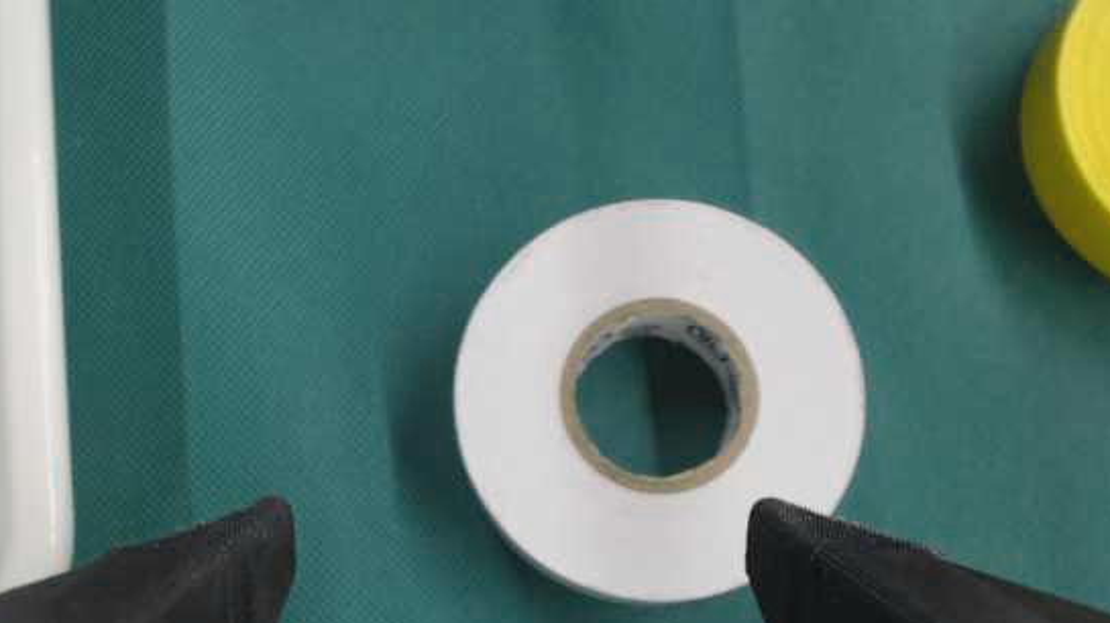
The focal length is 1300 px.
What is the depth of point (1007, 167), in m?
0.264
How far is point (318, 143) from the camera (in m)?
0.262
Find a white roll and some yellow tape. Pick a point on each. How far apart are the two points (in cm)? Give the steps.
White roll: at (697, 275), depth: about 24.1 cm
Yellow tape: at (1086, 102), depth: about 24.8 cm
Difference in the image plane: about 8.4 cm
Depth difference = 24.8 - 24.1 = 0.7 cm
Total distance = sqrt(difference in the image plane^2 + depth difference^2) = sqrt(8.4^2 + 0.7^2) = 8.4 cm
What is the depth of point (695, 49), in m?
0.267
